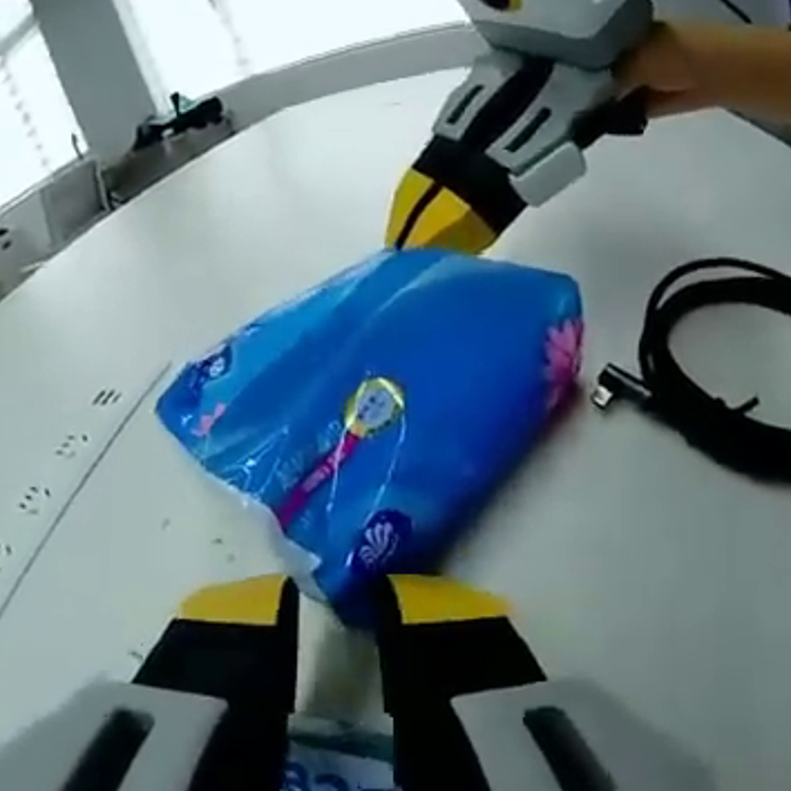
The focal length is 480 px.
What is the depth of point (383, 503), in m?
0.114
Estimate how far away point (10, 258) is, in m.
2.328
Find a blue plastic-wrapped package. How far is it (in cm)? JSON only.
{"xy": [374, 403], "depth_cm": 13.7}
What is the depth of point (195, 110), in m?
1.924
